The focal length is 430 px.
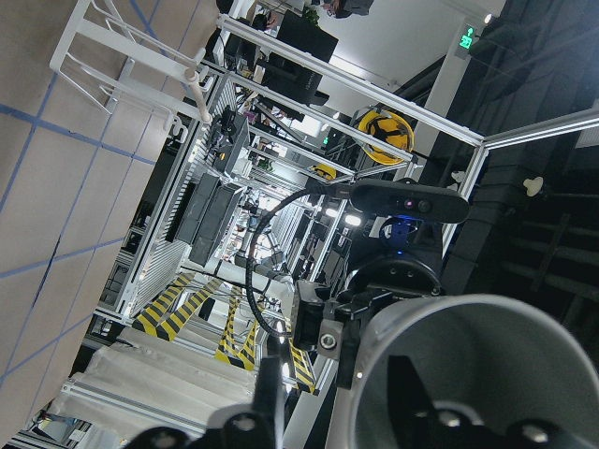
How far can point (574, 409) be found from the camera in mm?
146

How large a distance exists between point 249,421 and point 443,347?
0.12 metres

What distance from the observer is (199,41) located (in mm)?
1203

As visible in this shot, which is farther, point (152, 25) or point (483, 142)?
point (483, 142)

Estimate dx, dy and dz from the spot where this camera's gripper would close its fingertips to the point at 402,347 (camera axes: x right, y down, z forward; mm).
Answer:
(33, -2, 37)

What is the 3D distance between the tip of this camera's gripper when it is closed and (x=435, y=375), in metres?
0.07

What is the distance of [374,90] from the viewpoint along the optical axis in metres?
1.32

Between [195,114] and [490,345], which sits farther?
[195,114]

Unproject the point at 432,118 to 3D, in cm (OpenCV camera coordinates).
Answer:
(40.1, -33.1, 133.1)

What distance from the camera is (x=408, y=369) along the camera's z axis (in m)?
0.14

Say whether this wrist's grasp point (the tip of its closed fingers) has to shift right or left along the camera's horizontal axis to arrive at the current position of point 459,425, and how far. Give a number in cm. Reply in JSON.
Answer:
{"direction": "right", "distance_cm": 2.7}

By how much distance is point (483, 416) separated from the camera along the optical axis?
18.3 cm

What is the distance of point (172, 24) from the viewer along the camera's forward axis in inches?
37.13

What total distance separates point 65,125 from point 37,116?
8.6 centimetres

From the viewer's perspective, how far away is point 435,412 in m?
0.12

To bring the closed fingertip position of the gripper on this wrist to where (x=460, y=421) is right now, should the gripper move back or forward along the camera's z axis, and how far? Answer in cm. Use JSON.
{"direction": "back", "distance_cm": 5.0}

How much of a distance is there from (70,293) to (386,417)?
3.339ft

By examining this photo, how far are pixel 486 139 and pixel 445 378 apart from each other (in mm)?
1247

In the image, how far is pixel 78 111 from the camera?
2.253 feet

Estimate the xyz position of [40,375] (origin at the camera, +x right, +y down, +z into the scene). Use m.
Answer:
(-0.632, 0.362, 1.046)

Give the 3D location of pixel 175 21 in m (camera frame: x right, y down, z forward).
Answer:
(-0.276, -0.448, 0.945)

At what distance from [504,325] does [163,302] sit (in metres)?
2.31

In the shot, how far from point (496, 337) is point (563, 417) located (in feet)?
0.11

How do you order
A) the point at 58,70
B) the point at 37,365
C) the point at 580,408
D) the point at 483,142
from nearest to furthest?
1. the point at 580,408
2. the point at 58,70
3. the point at 37,365
4. the point at 483,142

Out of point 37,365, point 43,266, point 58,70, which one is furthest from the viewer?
point 37,365

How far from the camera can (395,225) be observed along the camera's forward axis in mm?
325
